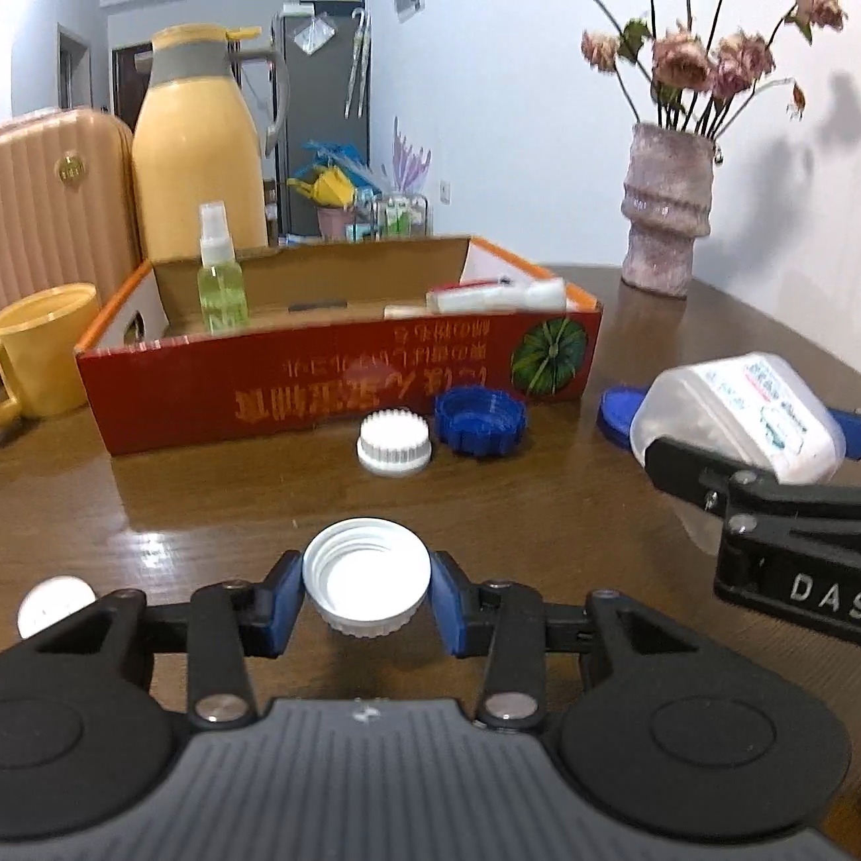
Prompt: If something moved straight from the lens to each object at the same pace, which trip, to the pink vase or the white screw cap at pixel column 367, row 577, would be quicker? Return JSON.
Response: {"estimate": "the white screw cap"}

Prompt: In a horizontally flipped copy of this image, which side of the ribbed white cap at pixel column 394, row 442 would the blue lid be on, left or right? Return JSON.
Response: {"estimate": "left"}

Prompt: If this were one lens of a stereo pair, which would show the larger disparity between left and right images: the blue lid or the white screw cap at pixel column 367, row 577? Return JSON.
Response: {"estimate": "the white screw cap"}

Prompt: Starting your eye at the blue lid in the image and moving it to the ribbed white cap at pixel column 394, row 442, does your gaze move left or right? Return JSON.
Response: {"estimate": "left"}

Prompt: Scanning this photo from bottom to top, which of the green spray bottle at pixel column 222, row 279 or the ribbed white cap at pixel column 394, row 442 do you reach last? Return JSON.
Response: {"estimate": "the green spray bottle"}

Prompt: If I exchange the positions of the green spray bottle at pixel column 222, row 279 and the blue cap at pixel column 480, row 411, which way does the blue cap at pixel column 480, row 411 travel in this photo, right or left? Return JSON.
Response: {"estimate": "left"}

